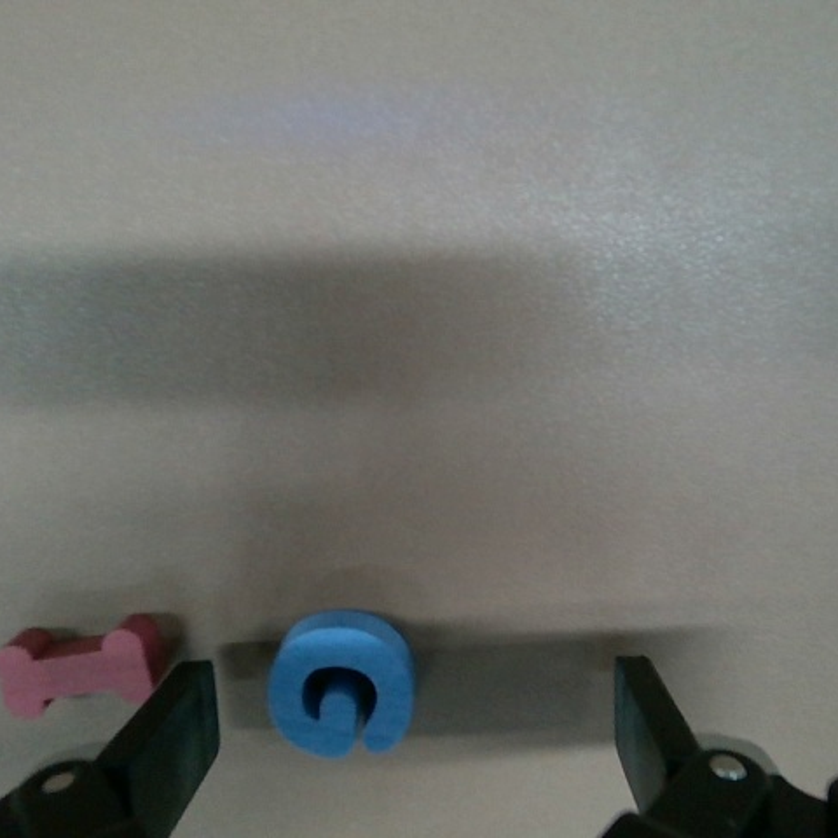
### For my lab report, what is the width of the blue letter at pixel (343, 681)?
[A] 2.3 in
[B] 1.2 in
B

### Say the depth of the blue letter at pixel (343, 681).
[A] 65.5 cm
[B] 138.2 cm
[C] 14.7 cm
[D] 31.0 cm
C

